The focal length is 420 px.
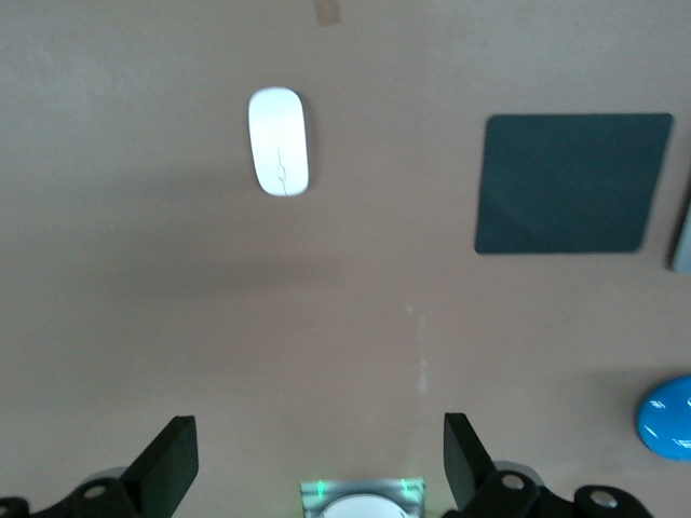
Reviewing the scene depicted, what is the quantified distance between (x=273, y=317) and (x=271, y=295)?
0.033m

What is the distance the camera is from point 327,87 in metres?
0.441

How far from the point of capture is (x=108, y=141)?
1.511 feet

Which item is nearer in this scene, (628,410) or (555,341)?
(555,341)

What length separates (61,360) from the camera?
566 mm

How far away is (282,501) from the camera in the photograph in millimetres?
665

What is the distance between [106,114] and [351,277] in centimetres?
32.9

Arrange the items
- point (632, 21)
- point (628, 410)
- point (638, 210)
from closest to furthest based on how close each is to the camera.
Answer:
point (632, 21), point (638, 210), point (628, 410)

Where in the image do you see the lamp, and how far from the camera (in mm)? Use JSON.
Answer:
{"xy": [666, 419], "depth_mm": 586}

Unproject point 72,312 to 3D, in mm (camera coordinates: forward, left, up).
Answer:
(539, 359, -63)

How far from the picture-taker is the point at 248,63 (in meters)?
0.432

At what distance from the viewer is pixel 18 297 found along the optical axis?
20.90 inches

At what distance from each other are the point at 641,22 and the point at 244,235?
47.7cm

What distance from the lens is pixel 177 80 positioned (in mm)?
438

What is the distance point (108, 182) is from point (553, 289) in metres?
0.552

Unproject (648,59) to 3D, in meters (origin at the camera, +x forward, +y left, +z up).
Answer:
(0.432, -0.311, 0.212)

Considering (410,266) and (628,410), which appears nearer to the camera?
(410,266)

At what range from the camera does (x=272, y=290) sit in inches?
20.78
